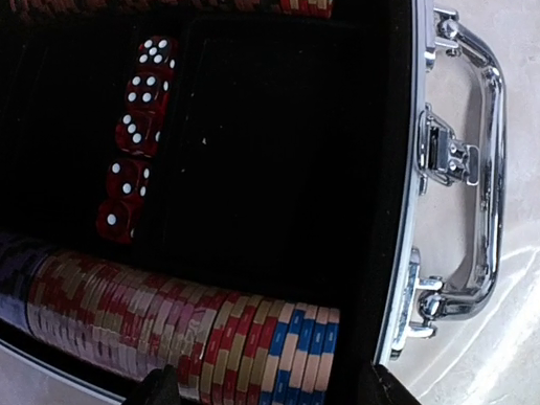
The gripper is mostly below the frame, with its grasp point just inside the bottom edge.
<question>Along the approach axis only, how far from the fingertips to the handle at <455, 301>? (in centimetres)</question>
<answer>2.0 centimetres</answer>
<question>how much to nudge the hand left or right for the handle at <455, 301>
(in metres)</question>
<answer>0.062 metres to the right</answer>
